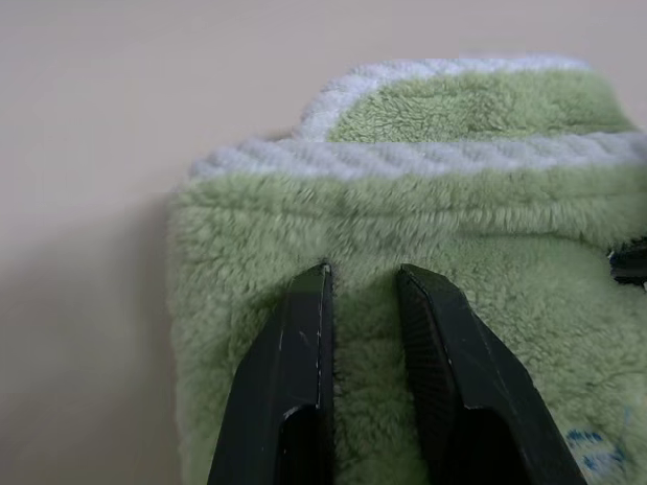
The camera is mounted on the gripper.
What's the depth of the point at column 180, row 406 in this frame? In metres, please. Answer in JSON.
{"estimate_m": 0.086}
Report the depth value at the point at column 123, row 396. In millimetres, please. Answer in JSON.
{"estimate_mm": 87}
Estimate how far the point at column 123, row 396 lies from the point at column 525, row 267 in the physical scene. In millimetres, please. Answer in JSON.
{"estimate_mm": 95}
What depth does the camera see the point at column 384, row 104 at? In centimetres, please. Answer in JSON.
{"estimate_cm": 11.9}
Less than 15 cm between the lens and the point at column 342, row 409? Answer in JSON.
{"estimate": true}
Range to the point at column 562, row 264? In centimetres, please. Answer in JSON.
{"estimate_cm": 10.0}
